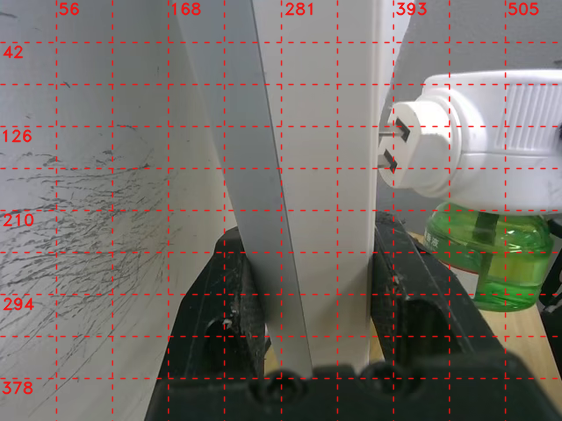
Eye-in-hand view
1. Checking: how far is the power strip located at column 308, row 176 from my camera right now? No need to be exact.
0.06 m
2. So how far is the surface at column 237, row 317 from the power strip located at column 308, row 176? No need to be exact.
0.03 m
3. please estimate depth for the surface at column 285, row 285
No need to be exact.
0.08 m
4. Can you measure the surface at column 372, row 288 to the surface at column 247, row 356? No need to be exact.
0.03 m
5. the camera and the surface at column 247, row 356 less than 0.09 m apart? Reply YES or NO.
YES
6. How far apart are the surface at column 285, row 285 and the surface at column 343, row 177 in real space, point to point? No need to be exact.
0.03 m
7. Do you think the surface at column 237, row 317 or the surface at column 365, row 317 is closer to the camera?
The surface at column 237, row 317
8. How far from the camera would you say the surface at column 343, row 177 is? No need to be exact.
0.06 m
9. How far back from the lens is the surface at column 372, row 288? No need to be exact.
0.08 m
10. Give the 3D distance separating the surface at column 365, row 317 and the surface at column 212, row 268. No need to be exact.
0.04 m
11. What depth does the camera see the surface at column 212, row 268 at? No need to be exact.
0.07 m
